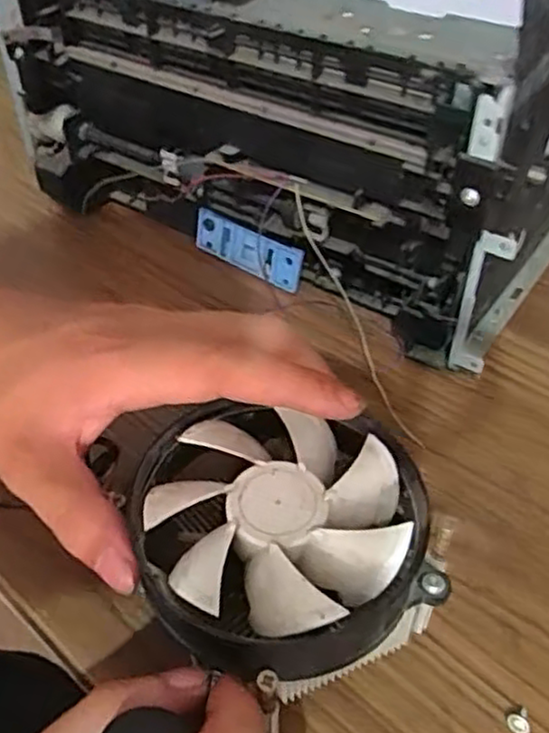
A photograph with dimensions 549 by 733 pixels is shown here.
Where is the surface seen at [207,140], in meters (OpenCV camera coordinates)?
(-0.034, -0.112, 0.351)

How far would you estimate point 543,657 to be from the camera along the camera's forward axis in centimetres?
25.9

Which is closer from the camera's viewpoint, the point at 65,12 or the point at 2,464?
the point at 2,464

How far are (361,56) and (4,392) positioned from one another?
0.620ft

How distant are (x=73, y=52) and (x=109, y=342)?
0.220 metres

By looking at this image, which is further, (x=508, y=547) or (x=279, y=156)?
(x=279, y=156)

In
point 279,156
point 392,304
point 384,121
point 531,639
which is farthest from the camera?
point 392,304

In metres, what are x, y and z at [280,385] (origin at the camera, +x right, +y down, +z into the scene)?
(0.002, 0.006, 0.223)

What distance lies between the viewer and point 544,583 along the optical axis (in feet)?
0.913

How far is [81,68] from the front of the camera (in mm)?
373

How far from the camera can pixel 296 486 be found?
0.758 feet

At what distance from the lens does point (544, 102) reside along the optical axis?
0.958 ft

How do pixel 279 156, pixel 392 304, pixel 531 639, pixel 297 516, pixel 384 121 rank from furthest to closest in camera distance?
pixel 392 304, pixel 279 156, pixel 384 121, pixel 531 639, pixel 297 516

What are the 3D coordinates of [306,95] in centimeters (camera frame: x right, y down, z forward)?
(1.4, -12.0, 31.3)

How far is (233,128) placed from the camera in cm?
33.8

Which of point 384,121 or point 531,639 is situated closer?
point 531,639

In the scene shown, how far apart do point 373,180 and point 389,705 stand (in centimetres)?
20.7

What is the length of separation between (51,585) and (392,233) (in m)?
0.215

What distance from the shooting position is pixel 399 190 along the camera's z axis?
304 mm

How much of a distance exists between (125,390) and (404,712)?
145mm

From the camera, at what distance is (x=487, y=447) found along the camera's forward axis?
1.068 feet

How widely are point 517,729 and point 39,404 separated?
192 millimetres

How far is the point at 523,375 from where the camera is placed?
0.357 meters
